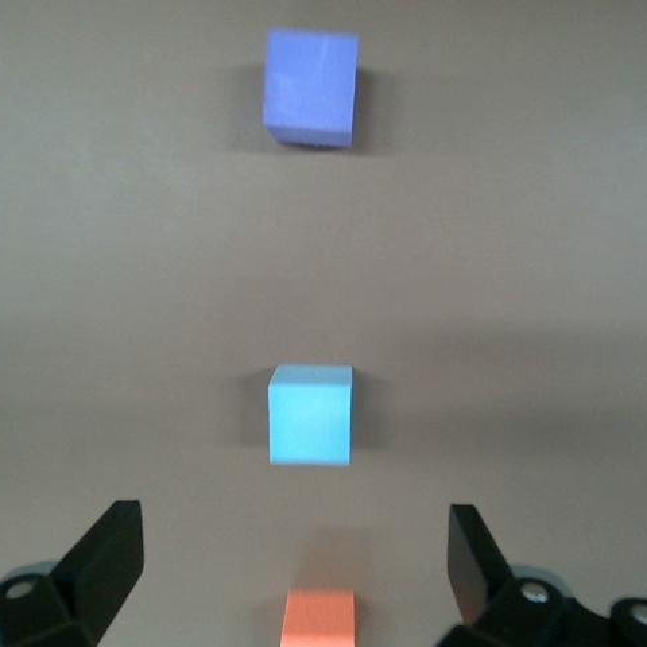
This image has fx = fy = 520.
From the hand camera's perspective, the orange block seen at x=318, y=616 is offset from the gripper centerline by 22 centimeters down.
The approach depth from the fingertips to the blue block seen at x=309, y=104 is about 21 centimeters.
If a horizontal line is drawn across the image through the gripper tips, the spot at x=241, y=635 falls below it.
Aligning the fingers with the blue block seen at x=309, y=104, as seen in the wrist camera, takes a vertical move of 18 centimeters up.
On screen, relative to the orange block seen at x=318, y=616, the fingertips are higher.
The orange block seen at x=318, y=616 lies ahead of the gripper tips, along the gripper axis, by 26 centimeters.
